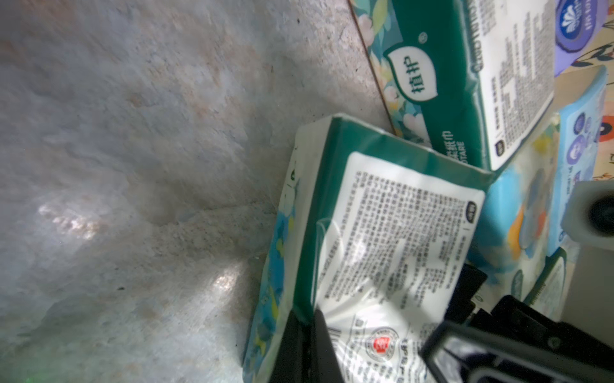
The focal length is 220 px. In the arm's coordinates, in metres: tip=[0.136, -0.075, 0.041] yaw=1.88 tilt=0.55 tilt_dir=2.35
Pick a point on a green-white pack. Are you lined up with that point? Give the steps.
Green-white pack: at (380, 204)
Going straight down, the gripper lands at: (273, 273)
Gap right in the image ≈ 0.030 m
Gap up in the image ≈ 0.047 m
Image right, in the arm's axes = (cos(yaw), sin(yaw)) = (cos(1.88), sin(1.88)) = (-0.304, 0.953)
Image up, in the arm's axes = (-sin(yaw), cos(yaw)) = (-0.953, -0.304)
Move = gap right × image right + gap up × image up = 0.030 × (-0.304, 0.953) + 0.047 × (-0.953, -0.304) = (-0.054, 0.014) m
Target = tip + move = (0.136, -0.075) + (-0.054, 0.014) = (0.082, -0.061) m
Length of the move = √((-0.054)² + 0.014²) = 0.056 m
Lined up (within 0.02 m)? 0.056 ≥ 0.02, so no
